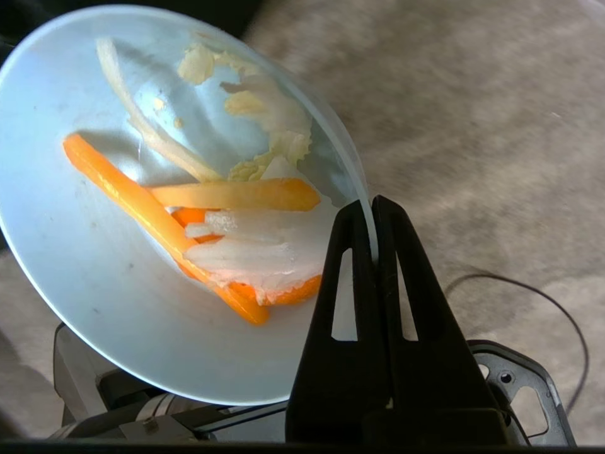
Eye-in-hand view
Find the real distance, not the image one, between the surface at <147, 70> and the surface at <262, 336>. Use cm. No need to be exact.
10 cm
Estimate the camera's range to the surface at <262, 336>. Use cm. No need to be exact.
15 cm
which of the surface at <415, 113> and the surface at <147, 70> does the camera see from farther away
the surface at <415, 113>
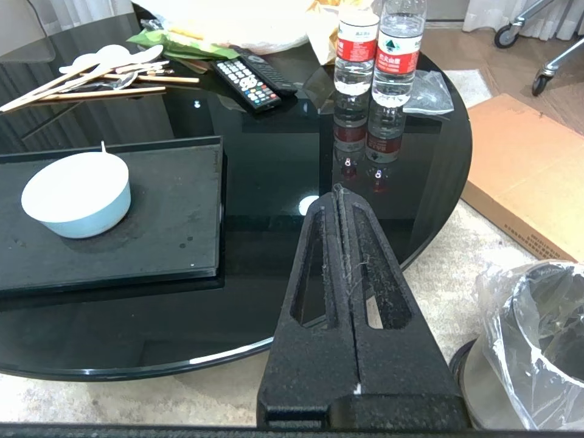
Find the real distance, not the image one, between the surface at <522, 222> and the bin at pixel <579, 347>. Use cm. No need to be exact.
45 cm
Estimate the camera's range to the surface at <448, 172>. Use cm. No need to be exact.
55 cm
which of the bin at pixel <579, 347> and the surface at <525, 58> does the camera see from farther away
the surface at <525, 58>
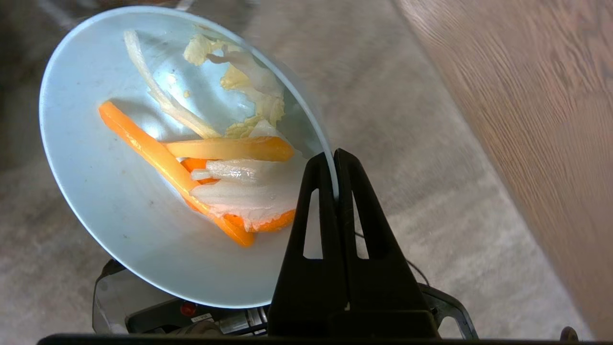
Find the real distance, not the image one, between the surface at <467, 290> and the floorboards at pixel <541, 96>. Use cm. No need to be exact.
56 cm
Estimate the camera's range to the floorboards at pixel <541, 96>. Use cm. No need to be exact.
70 cm
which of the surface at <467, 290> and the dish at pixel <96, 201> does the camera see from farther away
the surface at <467, 290>
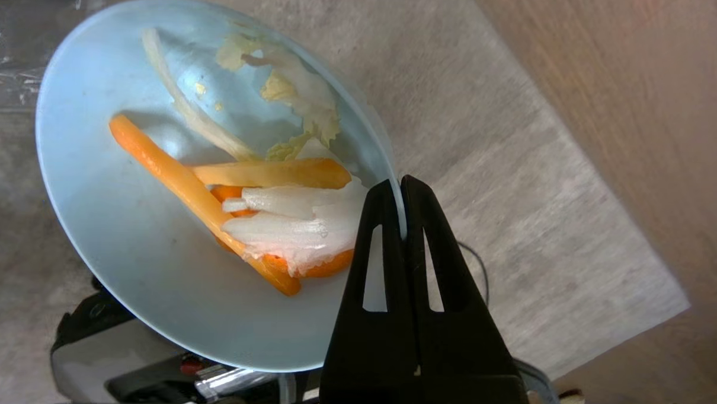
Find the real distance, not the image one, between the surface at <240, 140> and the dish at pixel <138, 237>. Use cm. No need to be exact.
5 cm
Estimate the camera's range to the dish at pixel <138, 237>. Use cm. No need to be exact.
14 cm
